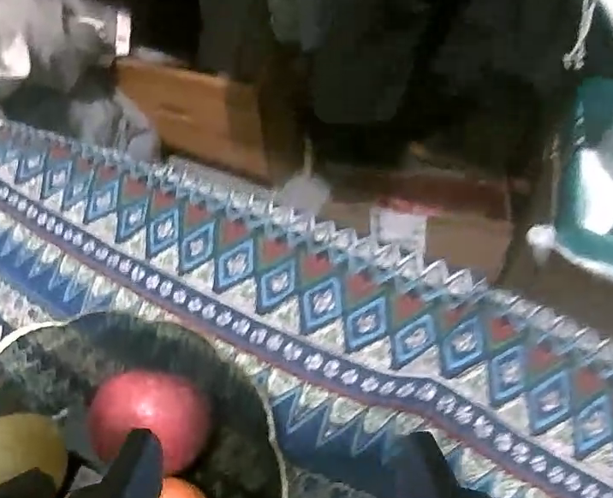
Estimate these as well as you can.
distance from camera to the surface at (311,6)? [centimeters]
52cm
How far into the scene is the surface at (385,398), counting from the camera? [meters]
0.31m
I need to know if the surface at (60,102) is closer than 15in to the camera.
no
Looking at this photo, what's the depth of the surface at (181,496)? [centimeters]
25cm
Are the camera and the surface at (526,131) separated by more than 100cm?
no
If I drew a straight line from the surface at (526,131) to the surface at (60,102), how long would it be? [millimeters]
731mm
